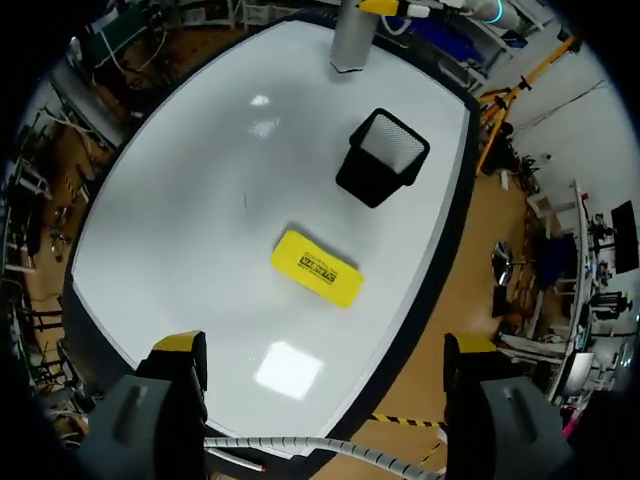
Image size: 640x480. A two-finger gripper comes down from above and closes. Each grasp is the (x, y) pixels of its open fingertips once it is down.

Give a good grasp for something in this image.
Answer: [[301, 293], [330, 247]]

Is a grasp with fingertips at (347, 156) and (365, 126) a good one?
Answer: No

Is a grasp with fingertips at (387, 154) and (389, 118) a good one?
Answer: Yes

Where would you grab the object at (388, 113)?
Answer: [[340, 149], [407, 190]]

